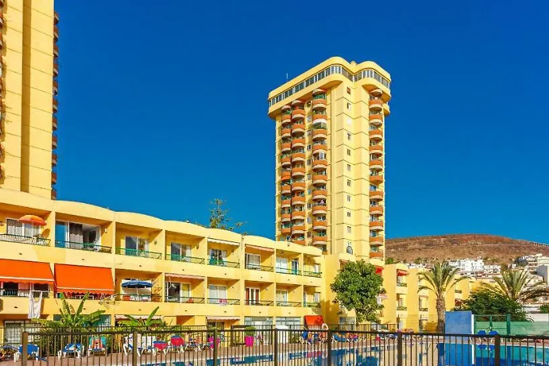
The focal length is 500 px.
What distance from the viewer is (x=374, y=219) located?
219 ft

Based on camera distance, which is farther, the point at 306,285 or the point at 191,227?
the point at 306,285

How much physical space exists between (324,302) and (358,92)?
105 ft

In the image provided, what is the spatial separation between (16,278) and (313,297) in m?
29.7

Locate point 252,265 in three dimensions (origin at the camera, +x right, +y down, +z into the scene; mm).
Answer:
(-1921, 7372, 43654)

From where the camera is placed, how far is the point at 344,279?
45.0m

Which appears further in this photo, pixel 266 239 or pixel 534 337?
pixel 266 239

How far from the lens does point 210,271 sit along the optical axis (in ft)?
127

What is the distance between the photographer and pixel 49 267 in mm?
29318

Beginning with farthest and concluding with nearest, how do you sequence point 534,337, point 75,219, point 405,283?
point 405,283 > point 75,219 > point 534,337

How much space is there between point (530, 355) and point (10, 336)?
2764 centimetres

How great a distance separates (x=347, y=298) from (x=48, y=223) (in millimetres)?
25737

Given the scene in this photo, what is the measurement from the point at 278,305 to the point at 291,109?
37.0 metres

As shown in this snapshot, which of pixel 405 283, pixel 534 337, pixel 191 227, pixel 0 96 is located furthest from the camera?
pixel 405 283

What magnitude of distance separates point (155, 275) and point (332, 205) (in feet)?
112

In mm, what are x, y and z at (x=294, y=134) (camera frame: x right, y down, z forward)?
(2904, -6829, 71699)

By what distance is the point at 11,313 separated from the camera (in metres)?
27.0

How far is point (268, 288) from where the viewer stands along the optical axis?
44.9 metres

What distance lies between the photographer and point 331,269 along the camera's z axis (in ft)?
167

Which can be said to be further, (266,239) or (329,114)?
(329,114)

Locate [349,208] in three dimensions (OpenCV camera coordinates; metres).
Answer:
(9.96, 3.45, 65.38)

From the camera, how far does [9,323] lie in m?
27.3

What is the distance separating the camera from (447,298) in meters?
59.1
